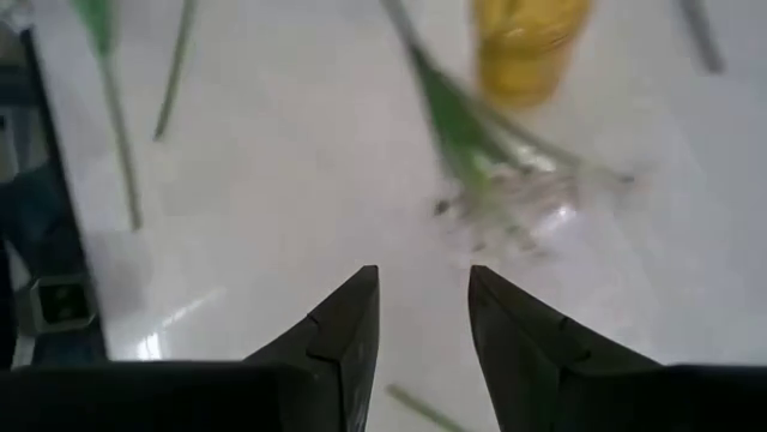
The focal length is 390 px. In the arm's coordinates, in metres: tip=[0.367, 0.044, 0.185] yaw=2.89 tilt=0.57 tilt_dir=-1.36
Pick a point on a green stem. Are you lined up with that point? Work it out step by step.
Green stem: at (161, 125)
Going straight down, the gripper lands at: (472, 279)
Gap right in the image: about -0.287 m
Gap up in the image: about 0.144 m
Image right, in the arm's axes = (cos(yaw), sin(yaw)) = (cos(2.89), sin(2.89)) = (-0.969, 0.249)
Image up, in the arm's axes = (-sin(yaw), cos(yaw)) = (-0.249, -0.969)
Move = gap right * image right + gap up * image up = -0.287 * (-0.969, 0.249) + 0.144 * (-0.249, -0.969) = (0.242, -0.211) m
New position = tip + move = (0.367, 0.044) + (0.242, -0.211) = (0.609, -0.167) m
Distance to move = sqrt(0.242^2 + (-0.211)^2) = 0.321 m
Lined up (within 0.02 m)? 0.321 >= 0.02, so no
